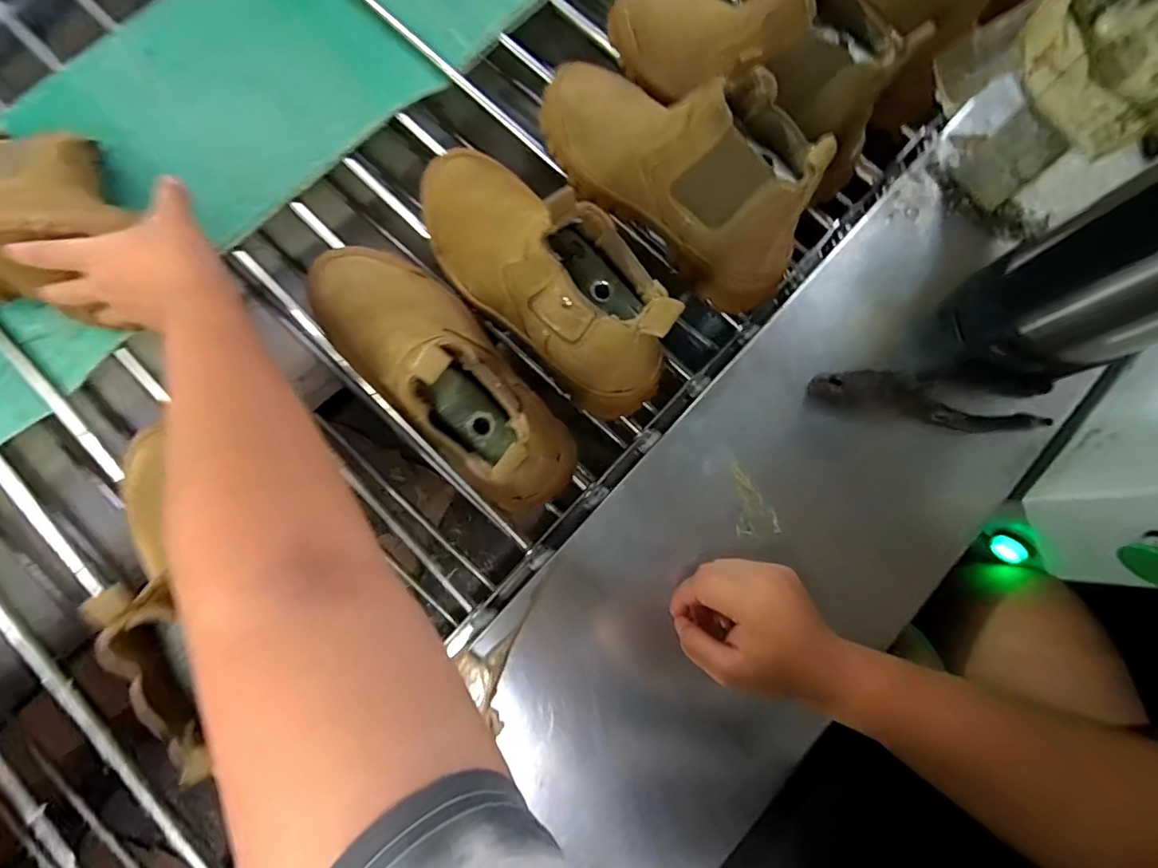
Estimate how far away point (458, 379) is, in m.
0.351
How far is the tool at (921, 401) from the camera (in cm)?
42.9
